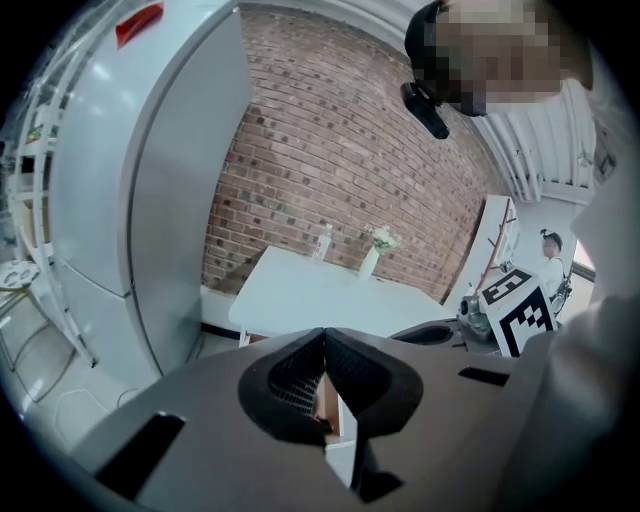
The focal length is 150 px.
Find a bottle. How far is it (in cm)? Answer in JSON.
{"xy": [323, 244], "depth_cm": 74.7}
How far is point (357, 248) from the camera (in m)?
0.94
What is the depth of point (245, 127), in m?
0.58
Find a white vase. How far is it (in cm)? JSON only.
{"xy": [370, 262], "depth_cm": 81.3}
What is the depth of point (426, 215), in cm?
97.9
